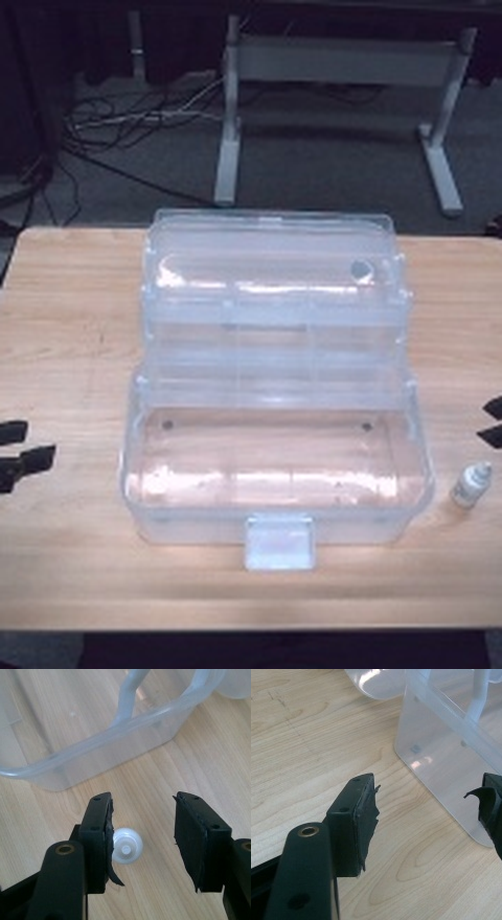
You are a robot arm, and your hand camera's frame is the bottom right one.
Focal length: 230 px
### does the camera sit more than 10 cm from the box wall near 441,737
yes

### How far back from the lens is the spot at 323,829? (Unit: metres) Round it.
Looks like 0.08 m.

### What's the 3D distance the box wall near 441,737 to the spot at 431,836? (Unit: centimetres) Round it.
Estimated: 10 cm.

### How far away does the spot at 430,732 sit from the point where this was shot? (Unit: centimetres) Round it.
It's roughly 21 cm from the lens.

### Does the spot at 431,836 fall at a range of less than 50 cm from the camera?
yes

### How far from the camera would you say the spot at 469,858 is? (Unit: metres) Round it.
Depth: 0.21 m.

